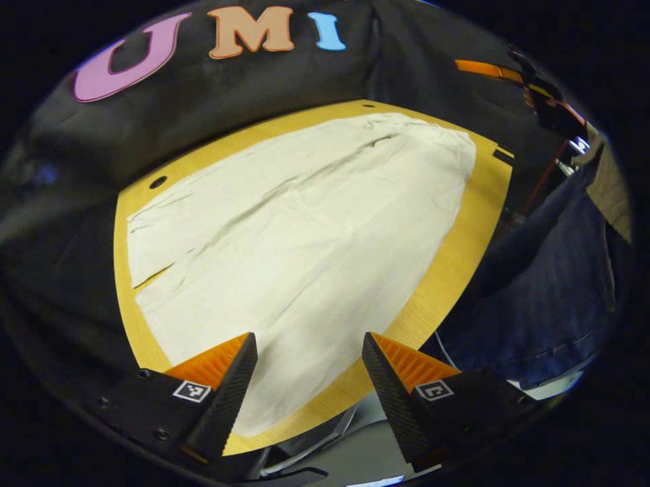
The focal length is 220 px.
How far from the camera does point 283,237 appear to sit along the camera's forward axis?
10.08 inches

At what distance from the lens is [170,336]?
0.570ft

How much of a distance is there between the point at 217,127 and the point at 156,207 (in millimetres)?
375

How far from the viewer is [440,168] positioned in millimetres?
355

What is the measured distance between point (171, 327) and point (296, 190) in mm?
270

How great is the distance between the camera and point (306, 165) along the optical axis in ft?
1.172

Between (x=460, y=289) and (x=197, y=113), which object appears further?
(x=197, y=113)

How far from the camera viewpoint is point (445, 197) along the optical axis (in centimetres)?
29.9

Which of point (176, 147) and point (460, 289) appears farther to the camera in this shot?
point (176, 147)

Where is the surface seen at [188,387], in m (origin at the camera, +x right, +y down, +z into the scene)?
(-0.054, 0.067, 0.056)

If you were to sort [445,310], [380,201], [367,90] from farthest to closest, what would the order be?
[367,90]
[380,201]
[445,310]

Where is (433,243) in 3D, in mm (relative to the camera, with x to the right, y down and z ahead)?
(135, -1, 245)

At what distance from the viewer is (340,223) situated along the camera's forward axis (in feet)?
0.874

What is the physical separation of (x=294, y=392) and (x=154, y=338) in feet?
0.579

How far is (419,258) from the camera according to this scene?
0.763 feet

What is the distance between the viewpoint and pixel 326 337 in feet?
0.592

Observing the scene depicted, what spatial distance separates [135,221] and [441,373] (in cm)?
48.6

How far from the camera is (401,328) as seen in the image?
0.612ft

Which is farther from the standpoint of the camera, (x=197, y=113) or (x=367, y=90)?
(x=367, y=90)

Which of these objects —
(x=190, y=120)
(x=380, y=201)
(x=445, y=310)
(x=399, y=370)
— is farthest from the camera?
(x=190, y=120)

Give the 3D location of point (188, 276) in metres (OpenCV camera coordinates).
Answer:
(-0.165, 0.046, 0.223)

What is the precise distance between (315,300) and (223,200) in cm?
22.8

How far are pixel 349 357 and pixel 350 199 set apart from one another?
0.737 ft
